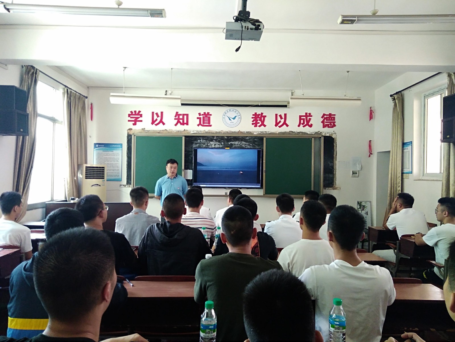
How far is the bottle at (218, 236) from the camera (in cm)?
330.4
